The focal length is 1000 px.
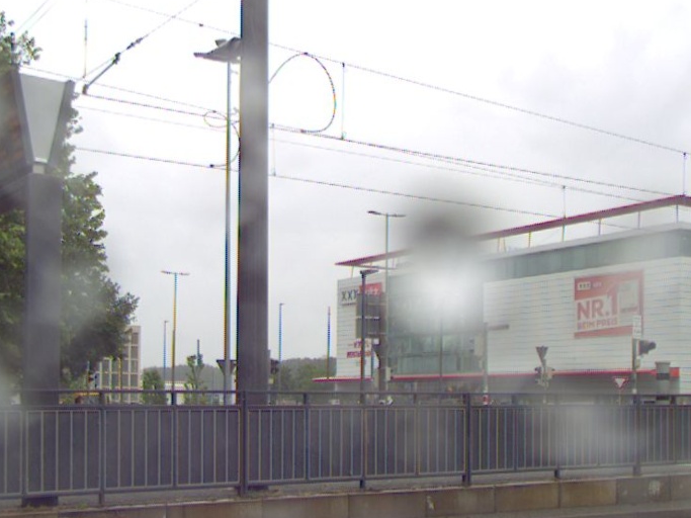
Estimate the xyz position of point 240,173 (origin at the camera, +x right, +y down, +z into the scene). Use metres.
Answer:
(-1.05, -0.80, 9.88)

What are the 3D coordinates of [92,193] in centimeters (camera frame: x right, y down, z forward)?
(-1062, -267, 4129)

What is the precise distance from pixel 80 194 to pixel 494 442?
3058 centimetres

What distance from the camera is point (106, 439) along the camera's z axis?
326 inches

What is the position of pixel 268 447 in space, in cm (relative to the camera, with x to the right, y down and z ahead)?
(-73, 171, 929)

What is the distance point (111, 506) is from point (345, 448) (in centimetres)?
266

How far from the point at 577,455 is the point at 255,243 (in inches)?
189

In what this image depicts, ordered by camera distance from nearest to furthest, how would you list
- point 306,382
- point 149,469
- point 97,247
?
point 149,469
point 306,382
point 97,247

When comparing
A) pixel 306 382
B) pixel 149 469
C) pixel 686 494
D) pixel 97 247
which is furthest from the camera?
pixel 97 247

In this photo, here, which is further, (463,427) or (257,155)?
(463,427)

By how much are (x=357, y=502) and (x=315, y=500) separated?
19.6 inches

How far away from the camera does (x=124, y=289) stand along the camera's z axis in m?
59.5

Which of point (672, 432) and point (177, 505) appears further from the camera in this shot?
point (672, 432)

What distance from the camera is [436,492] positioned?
10.3m

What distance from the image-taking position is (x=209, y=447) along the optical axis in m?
8.89

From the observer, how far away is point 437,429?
34.8ft

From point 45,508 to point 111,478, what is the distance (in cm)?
71

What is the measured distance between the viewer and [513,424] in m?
11.3

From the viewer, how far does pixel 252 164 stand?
32.4ft

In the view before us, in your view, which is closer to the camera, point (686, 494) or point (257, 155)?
point (257, 155)

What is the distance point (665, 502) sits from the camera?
1189 cm

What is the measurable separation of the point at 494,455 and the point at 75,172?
30.5 m

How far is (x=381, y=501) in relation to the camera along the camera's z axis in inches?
388
